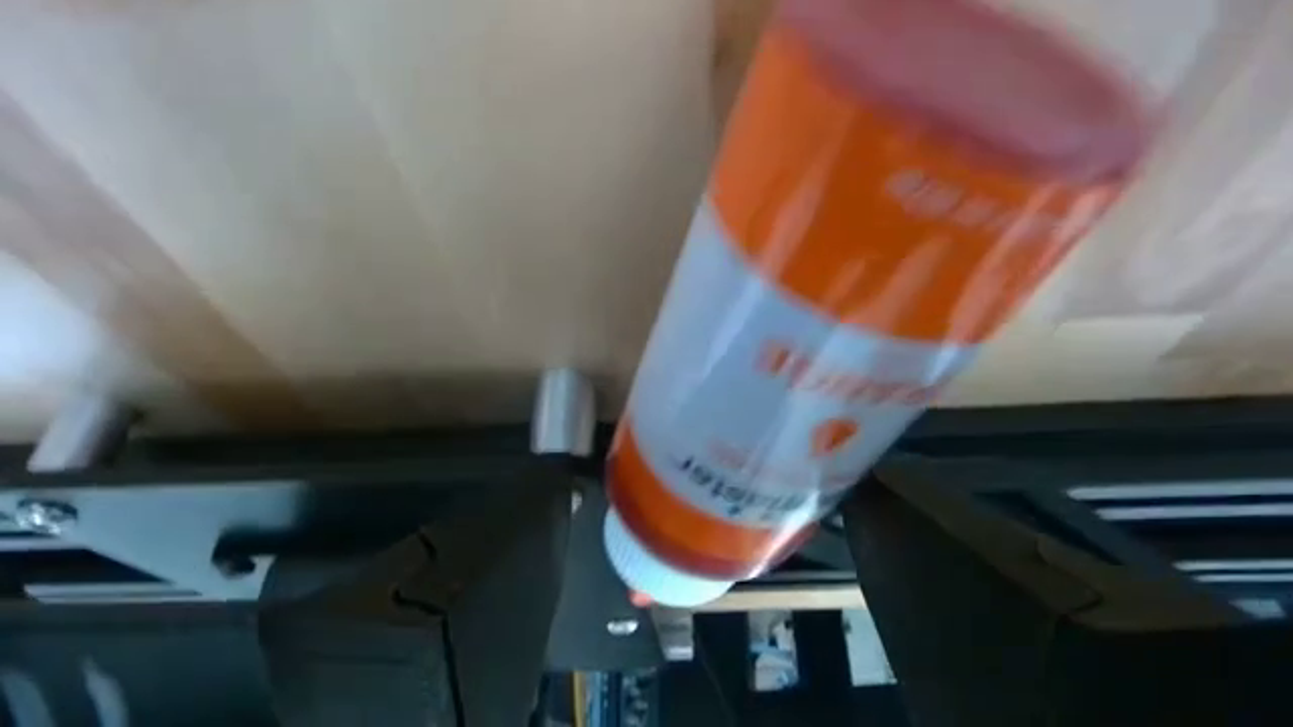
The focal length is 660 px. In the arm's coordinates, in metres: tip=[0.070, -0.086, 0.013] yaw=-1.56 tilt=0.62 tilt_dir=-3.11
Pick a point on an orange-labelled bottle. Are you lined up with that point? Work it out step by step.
Orange-labelled bottle: at (849, 322)
Going straight down, the gripper lands at: (711, 484)
Gap right in the picture ≈ 0.011 m
Gap up in the picture ≈ 0.049 m
Picture right, in the arm's axes = (cos(yaw), sin(yaw)) = (cos(-1.56), sin(-1.56)) = (0.011, -1.000)
Picture up, in the arm's axes = (-sin(yaw), cos(yaw)) = (1.000, 0.011)
Move = gap right · picture right + gap up · picture up = 0.011 · (0.011, -1.000) + 0.049 · (1.000, 0.011) = (0.049, -0.010) m
Goal = tip + move = (0.070, -0.086) + (0.049, -0.010) = (0.119, -0.096) m
Length of the move = √(0.049² + (-0.010)²) = 0.050 m
Lined up (within 0.02 m)? 0.050 ≥ 0.02, so no
